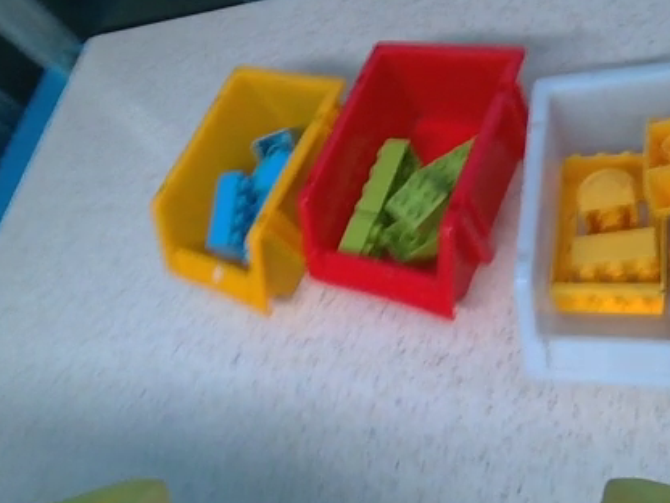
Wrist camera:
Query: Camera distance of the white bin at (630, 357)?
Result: 32.9cm
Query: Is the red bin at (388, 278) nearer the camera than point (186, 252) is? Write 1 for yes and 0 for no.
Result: 1
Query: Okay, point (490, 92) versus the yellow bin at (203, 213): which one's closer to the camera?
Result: point (490, 92)
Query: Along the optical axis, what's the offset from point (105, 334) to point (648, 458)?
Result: -24.8cm
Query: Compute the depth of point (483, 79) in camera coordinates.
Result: 44.3cm
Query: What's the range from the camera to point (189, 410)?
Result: 50.2cm
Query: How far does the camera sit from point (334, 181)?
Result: 46.2cm
